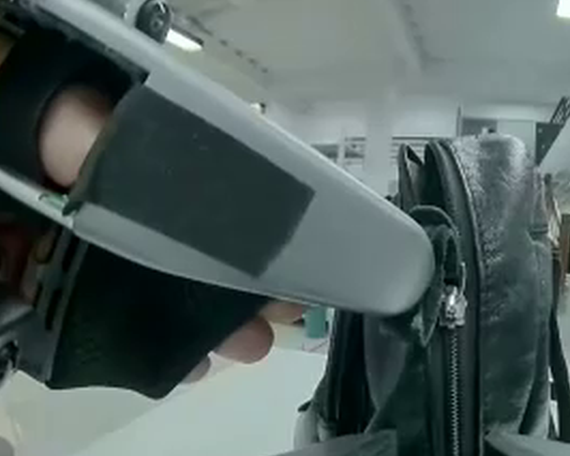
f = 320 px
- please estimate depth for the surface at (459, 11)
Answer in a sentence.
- In this image, the depth of the surface at (459, 11) is roughly 2.20 metres.
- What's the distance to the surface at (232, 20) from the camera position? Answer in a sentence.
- The distance from the camera to the surface at (232, 20) comes out to 3.12 metres.
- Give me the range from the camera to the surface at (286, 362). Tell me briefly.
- The surface at (286, 362) sits 0.58 metres from the camera.
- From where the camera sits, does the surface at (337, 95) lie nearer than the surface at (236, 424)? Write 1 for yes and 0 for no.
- 0
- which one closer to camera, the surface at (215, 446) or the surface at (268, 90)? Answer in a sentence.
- Between the surface at (215, 446) and the surface at (268, 90), the lens is nearest to the surface at (215, 446).
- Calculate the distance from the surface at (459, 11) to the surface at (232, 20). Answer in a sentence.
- distance from the surface at (459, 11) to the surface at (232, 20) is roughly 2.06 metres
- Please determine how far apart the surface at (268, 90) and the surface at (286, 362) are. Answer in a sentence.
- Taking depth into account, the surface at (268, 90) and the surface at (286, 362) are 4.20 metres apart.
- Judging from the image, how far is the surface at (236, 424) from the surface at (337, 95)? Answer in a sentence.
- The vector from the surface at (236, 424) to the surface at (337, 95) has a length of 3.89 metres.
